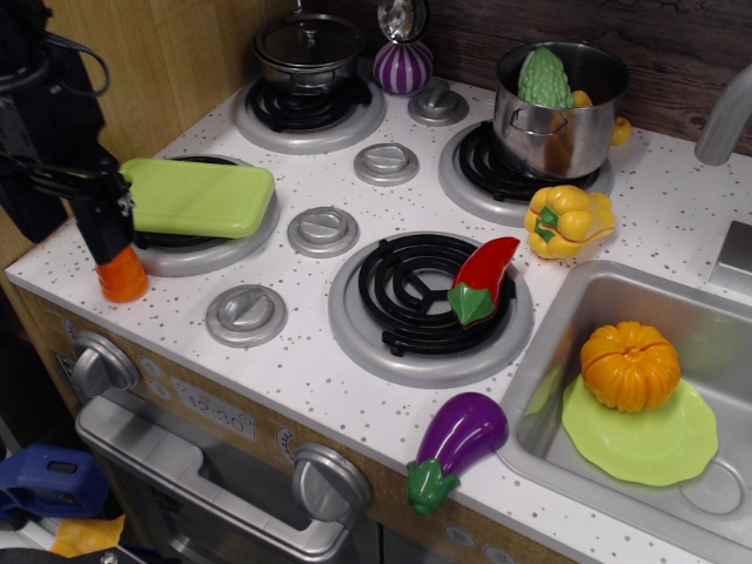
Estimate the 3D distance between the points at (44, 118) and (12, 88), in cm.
2.4
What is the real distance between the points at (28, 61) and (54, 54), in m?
0.017
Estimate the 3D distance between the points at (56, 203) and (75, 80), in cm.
9.1
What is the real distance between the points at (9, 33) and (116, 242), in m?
0.119
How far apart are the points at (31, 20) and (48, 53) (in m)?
0.024
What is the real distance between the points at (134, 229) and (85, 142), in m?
0.054
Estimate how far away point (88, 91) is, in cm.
36.9
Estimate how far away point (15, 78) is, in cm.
32.5
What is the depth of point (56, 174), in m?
0.379
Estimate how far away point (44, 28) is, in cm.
33.8
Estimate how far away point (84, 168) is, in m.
0.350
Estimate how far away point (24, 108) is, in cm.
33.7
